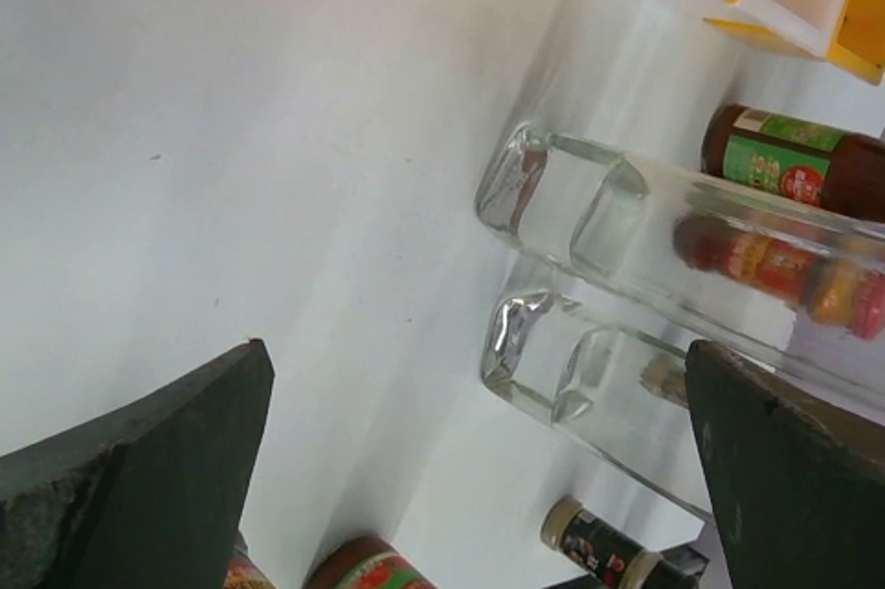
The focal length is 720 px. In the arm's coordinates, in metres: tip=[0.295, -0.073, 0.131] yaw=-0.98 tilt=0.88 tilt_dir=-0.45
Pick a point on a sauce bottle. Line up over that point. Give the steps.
Sauce bottle: pixel (851, 175)
Spot straight below the gripper: (188, 204)
Error right in the image ≈ 0.360 m
Error up in the image ≈ -0.065 m, ignoring height (the point only appears above the landing spot because of the viewpoint)
Image right, in the arm's axes = (cos(yaw), sin(yaw)) = (cos(-0.98), sin(-0.98)) = (0.557, -0.830)
Image up, in the arm's axes = (-sin(yaw), cos(yaw)) = (0.830, 0.557)
Move = error right · image right + error up · image up = 0.360 · (0.557, -0.830) + (-0.065) · (0.830, 0.557) = (0.147, -0.335) m
Target = tip + move = (0.295, -0.073) + (0.147, -0.335) = (0.442, -0.408) m
Distance to move = √(0.147² + (-0.335)²) = 0.366 m
Lined up before moving (within 0.02 m)? 0.366 ≥ 0.02, so no
